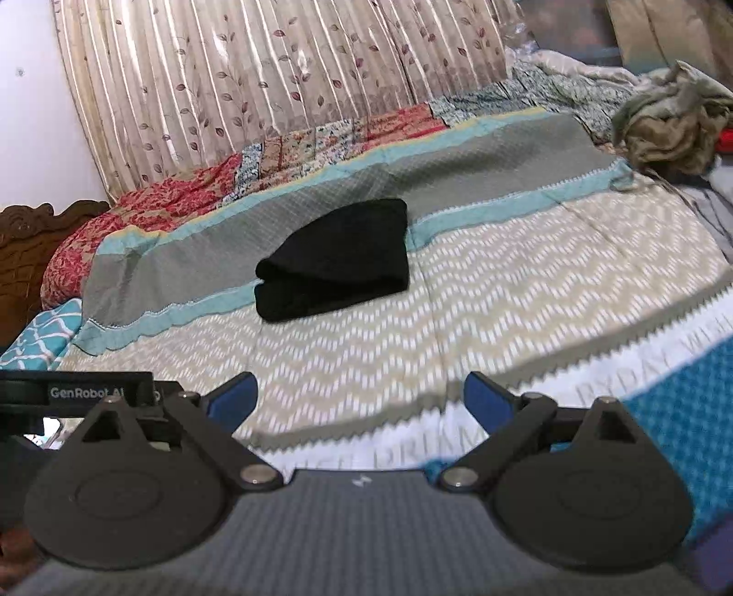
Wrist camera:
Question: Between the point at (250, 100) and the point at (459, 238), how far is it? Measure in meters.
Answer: 1.143 meters

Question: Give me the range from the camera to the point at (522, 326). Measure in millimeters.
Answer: 261 millimeters

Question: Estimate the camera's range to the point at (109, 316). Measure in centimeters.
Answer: 69.8 centimeters

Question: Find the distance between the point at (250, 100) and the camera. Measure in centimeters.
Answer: 114.8 centimeters

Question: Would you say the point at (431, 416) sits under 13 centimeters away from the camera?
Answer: no

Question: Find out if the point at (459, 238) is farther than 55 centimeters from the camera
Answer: no

